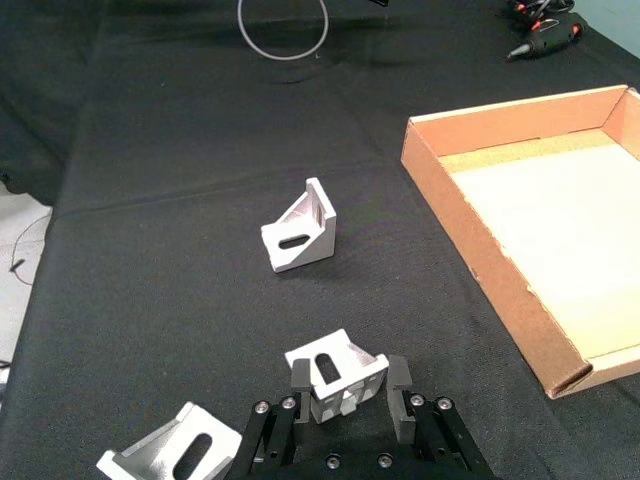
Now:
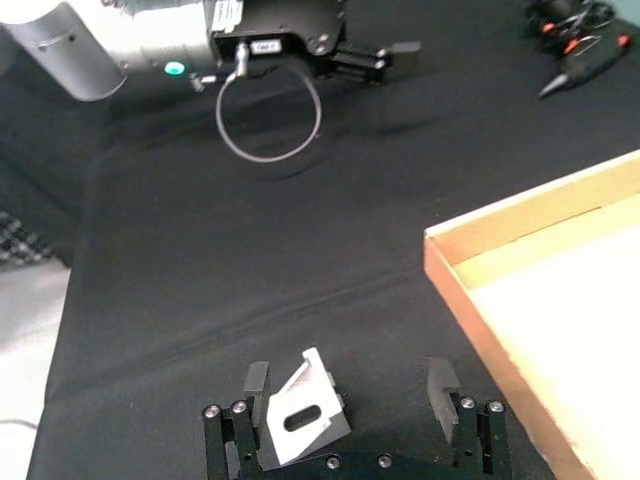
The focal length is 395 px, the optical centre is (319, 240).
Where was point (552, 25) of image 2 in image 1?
[523, 6]
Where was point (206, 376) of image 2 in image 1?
[210, 214]
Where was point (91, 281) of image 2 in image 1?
[98, 137]
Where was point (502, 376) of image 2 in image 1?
[454, 226]
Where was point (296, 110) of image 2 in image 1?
[299, 35]
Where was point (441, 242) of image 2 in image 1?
[419, 133]
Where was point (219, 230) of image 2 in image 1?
[224, 114]
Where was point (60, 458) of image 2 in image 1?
[73, 259]
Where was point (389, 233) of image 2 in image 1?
[373, 135]
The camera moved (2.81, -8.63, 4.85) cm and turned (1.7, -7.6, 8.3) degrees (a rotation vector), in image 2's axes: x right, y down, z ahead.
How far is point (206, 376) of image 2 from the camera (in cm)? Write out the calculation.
Match in image 1: (210, 214)
Lens distortion: small
Corrected for the turn = (210, 214) rotated by (-1.7, 7.6, -8.3) degrees = (263, 238)
Shift in y = 238 - 376 = -138 px
Pixels from centre = 238 - 240 = -2 px
Depth = (focal length × move down - pixels from centre × move ahead) / shift = (395 × (-8.63) - (-2) × 4.85) / (-138) = (-3408.85 - (-9.7)) / (-138) = -3399.15 / (-138) = 24.6 cm
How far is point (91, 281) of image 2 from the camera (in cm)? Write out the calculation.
Match in image 1: (98, 137)
Lens distortion: small
Corrected for the turn = (98, 137) rotated by (-1.7, 7.6, -8.3) degrees = (153, 182)
Shift in y = 182 - 281 = -99 px
Pixels from centre = 182 - 240 = -58 px
Depth = (focal length × move down - pixels from centre × move ahead) / shift = (395 × (-8.63) - (-58) × 4.85) / (-99) = (-3408.85 - (-281.3)) / (-99) = -3127.55 / (-99) = 31.6 cm
